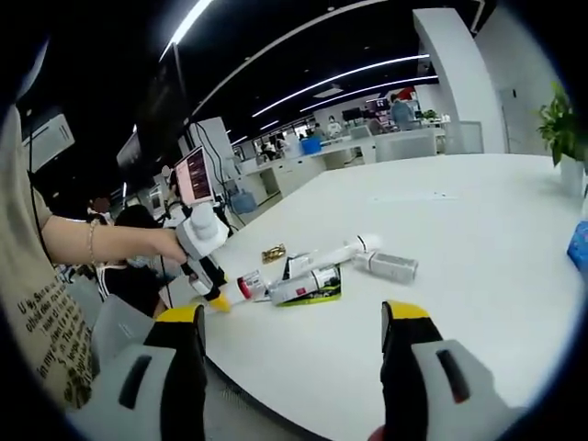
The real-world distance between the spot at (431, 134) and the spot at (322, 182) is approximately 75.3cm.
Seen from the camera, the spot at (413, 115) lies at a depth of 286.6cm.
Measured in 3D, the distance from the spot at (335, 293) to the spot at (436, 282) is 16.7cm.
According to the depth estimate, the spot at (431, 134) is 84.7cm from the camera.
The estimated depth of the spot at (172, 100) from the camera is 46.1cm.
